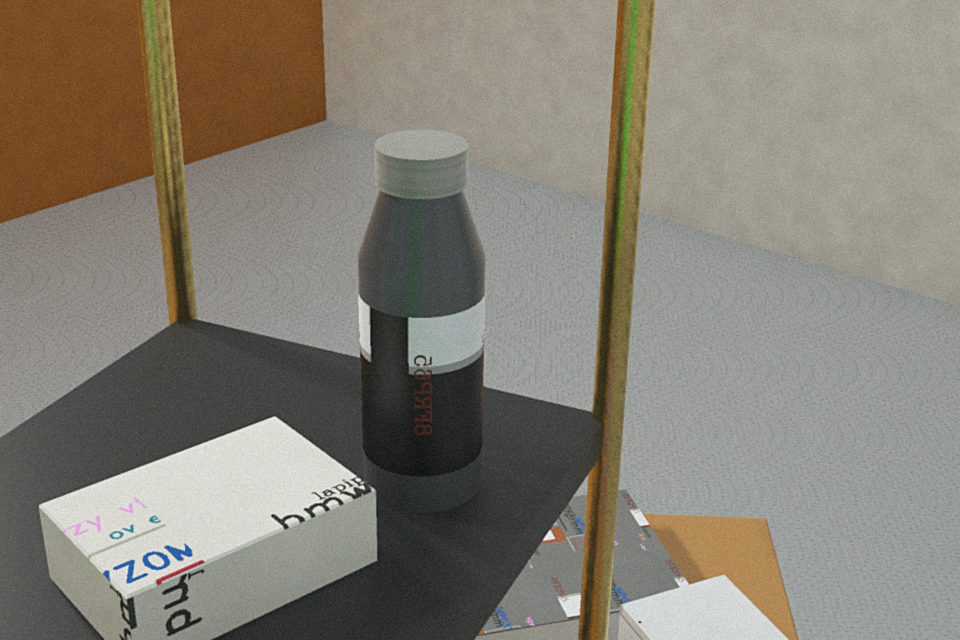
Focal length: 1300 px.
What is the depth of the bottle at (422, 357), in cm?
44.9
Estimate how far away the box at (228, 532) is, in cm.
39.9
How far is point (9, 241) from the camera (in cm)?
313.0
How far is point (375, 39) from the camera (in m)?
3.77
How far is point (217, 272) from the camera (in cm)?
298.8
